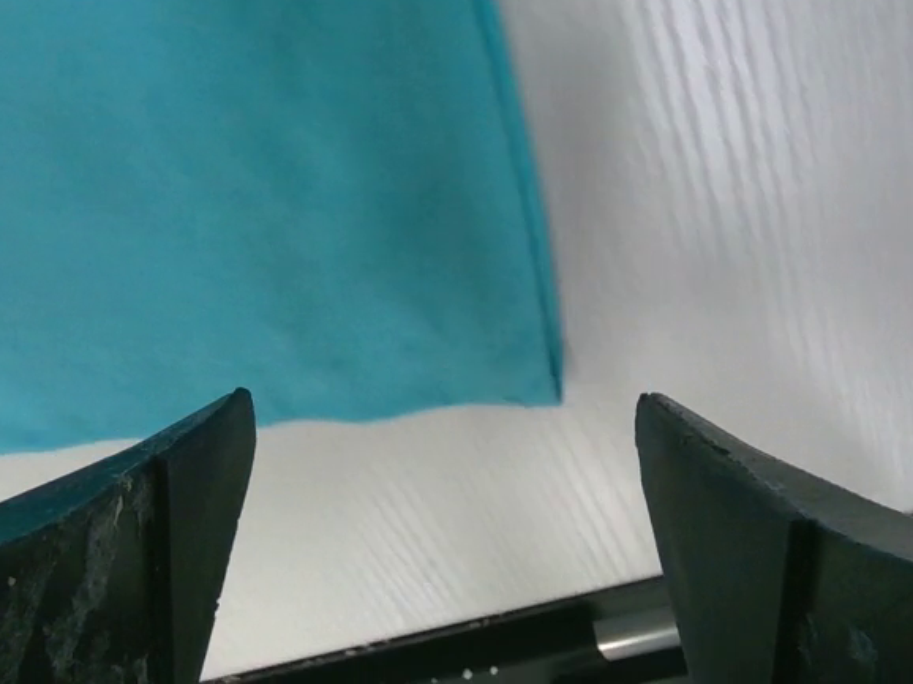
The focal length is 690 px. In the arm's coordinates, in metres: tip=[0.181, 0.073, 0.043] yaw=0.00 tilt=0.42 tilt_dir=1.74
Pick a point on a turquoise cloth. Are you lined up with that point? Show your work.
Turquoise cloth: at (166, 182)
Spot straight below the gripper: (455, 333)
Error right in the image ≈ -0.069 m
Error up in the image ≈ 0.039 m
Image right, in the arm's axes = (cos(yaw), sin(yaw)) = (cos(0.00), sin(0.00)) = (1.000, 0.000)
Image up, in the arm's axes = (-sin(yaw), cos(yaw)) = (0.000, 1.000)
Move = error right × image right + error up × image up = -0.069 × (1.000, 0.000) + 0.039 × (0.000, 1.000) = (-0.069, 0.039) m
Target = tip + move = (0.181, 0.073) + (-0.069, 0.039) = (0.112, 0.112) m
Length of the move = √((-0.069)² + 0.039²) = 0.079 m
Lined up (within 0.02 m)? 0.079 ≥ 0.02, so no
